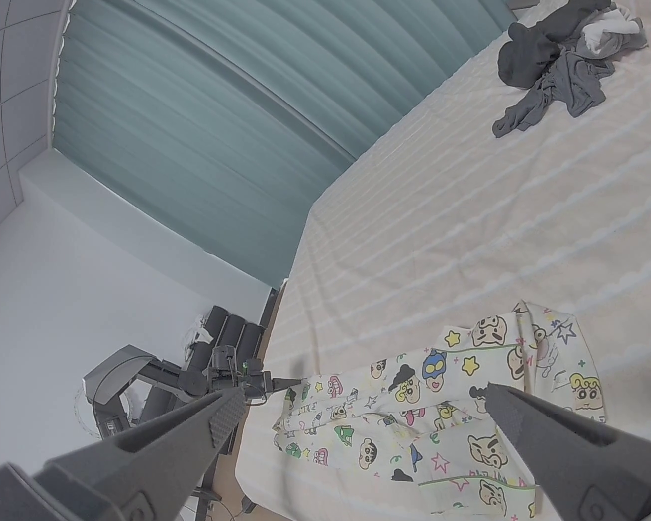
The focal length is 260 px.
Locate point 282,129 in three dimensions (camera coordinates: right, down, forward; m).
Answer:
(-0.293, -0.839, 1.561)

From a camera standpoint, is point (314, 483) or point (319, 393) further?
point (319, 393)

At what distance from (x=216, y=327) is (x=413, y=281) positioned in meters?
2.182

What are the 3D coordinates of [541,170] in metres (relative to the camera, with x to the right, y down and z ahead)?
(0.372, -0.160, 0.340)

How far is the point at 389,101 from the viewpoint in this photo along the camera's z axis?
4.366ft

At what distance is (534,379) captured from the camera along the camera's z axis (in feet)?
0.720

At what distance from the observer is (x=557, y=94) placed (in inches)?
13.60

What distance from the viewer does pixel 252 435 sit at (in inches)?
27.79

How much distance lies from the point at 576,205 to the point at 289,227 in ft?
6.723

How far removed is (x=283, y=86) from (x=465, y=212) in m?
1.402

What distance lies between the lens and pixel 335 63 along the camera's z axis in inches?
48.32

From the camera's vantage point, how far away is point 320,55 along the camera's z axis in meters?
1.203

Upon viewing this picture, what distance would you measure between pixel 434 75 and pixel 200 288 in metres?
2.467

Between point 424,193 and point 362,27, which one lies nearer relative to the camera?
point 424,193

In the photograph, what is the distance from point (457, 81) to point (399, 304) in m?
0.961

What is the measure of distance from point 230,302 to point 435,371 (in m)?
2.391

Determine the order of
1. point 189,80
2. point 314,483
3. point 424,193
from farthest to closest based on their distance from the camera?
point 189,80 > point 424,193 > point 314,483

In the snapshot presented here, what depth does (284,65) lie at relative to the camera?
126.7cm

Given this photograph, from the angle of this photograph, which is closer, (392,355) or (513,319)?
(513,319)

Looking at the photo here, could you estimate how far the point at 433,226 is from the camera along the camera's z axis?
0.530 meters

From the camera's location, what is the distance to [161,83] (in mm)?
1378

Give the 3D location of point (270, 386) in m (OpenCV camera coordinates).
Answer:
(-0.131, 0.285, 0.552)

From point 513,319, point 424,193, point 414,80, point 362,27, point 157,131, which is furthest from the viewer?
point 157,131
